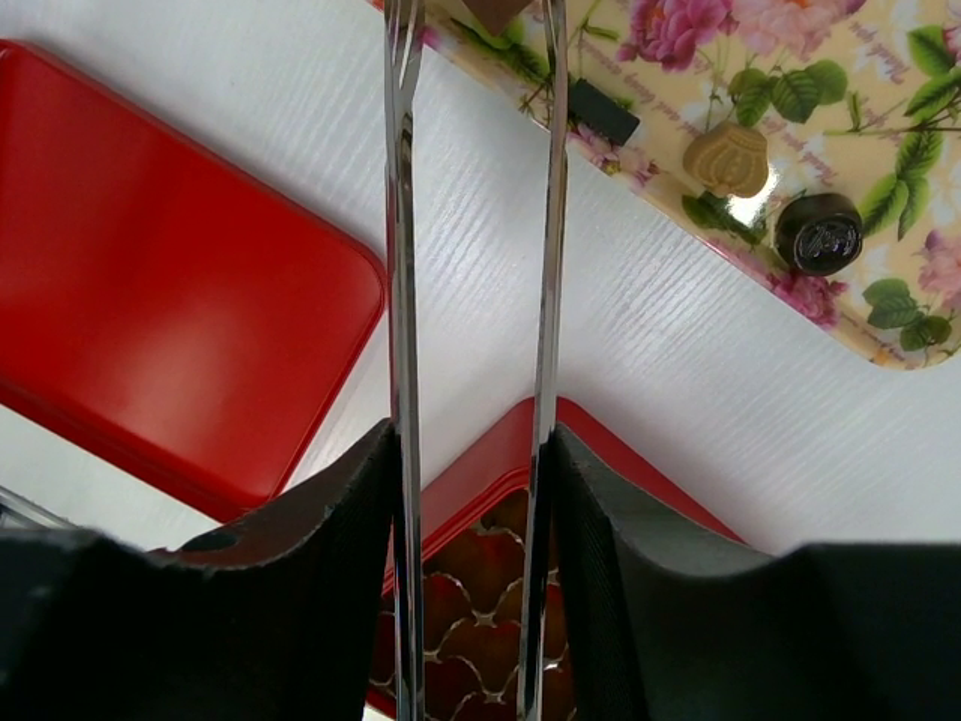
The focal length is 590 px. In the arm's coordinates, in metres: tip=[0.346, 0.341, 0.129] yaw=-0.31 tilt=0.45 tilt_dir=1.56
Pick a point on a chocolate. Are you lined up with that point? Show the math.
Chocolate: at (819, 233)
Going straight down, the gripper lands at: (513, 290)
Offset right in the image ≈ 0.108 m
Offset up in the image ≈ 0.033 m
Image right, in the arm's axes = (cos(yaw), sin(yaw)) = (cos(-0.31), sin(-0.31)) = (0.952, -0.305)
Image up, in the arm's axes = (-sin(yaw), cos(yaw)) = (0.305, 0.952)
Move = offset right × image right + offset up × image up = 0.108 × (0.952, -0.305) + 0.033 × (0.305, 0.952) = (0.113, -0.002) m
Target = tip + move = (0.346, 0.341) + (0.113, -0.002) = (0.459, 0.339) m
Distance to move = √(0.113² + (-0.002)²) = 0.113 m
Lined up (within 0.02 m)? 0.113 ≥ 0.02, so no
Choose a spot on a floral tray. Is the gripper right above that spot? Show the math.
Floral tray: at (849, 83)
Going straight down, the gripper lands at: (513, 290)
Offset right in the image ≈ 0.110 m
Offset up in the image ≈ 0.080 m
Image right, in the arm's axes = (cos(yaw), sin(yaw)) = (cos(-0.31), sin(-0.31)) = (0.952, -0.305)
Image up, in the arm's axes = (-sin(yaw), cos(yaw)) = (0.305, 0.952)
Move = offset right × image right + offset up × image up = 0.110 × (0.952, -0.305) + 0.080 × (0.305, 0.952) = (0.129, 0.043) m
Target = tip + move = (0.346, 0.341) + (0.129, 0.043) = (0.475, 0.384) m
Distance to move = √(0.129² + 0.043²) = 0.136 m
Lined up (within 0.02 m)? 0.136 ≥ 0.02, so no
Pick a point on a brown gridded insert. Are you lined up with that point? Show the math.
Brown gridded insert: at (475, 574)
Going straight down, the gripper lands at: (513, 290)
Offset right in the image ≈ -0.010 m
Offset up in the image ≈ -0.125 m
Image right, in the arm's axes = (cos(yaw), sin(yaw)) = (cos(-0.31), sin(-0.31)) = (0.952, -0.305)
Image up, in the arm's axes = (-sin(yaw), cos(yaw)) = (0.305, 0.952)
Move = offset right × image right + offset up × image up = -0.010 × (0.952, -0.305) + (-0.125) × (0.305, 0.952) = (-0.048, -0.116) m
Target = tip + move = (0.346, 0.341) + (-0.048, -0.116) = (0.298, 0.225) m
Distance to move = √((-0.048)² + (-0.116)²) = 0.126 m
Lined up (within 0.02 m)? 0.126 ≥ 0.02, so no
